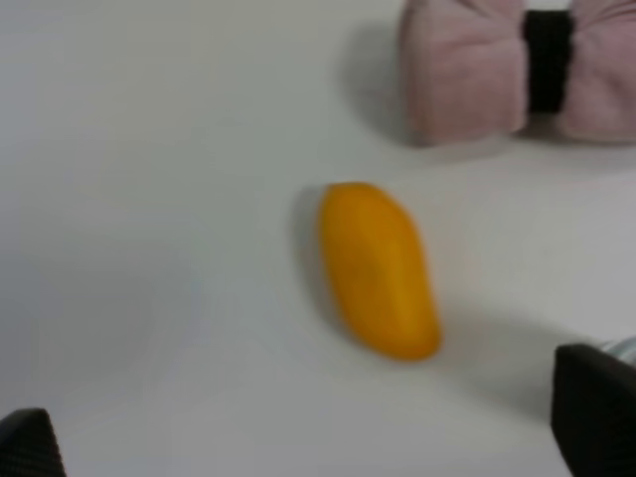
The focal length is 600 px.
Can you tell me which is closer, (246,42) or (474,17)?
(474,17)

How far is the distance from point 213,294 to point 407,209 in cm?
16.1

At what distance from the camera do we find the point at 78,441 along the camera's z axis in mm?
460

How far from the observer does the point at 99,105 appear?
1.717 feet

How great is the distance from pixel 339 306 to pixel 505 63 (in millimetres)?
184

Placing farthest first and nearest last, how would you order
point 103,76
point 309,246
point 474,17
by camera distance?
1. point 103,76
2. point 309,246
3. point 474,17

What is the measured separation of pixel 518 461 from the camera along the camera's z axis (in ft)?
1.273

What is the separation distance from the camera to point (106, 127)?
0.517 metres

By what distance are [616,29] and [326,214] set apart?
0.201 m

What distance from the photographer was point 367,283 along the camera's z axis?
38.4 centimetres

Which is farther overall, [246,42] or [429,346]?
[246,42]

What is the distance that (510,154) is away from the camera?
0.435 m

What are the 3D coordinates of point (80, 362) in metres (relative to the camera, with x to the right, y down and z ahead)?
(-0.184, 0.099, 0.474)

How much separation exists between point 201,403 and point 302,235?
14.4 centimetres

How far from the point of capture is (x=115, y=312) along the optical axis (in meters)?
0.477

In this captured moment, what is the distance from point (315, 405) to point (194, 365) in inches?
3.83

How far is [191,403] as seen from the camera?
0.446m

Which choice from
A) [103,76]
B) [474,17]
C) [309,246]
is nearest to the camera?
[474,17]

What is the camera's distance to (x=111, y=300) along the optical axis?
48.0 centimetres

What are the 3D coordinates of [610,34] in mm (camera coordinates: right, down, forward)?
(165, -113, 344)

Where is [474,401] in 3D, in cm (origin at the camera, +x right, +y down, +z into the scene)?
(10.3, 11.1, 40.2)

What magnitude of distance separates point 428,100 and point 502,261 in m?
0.124
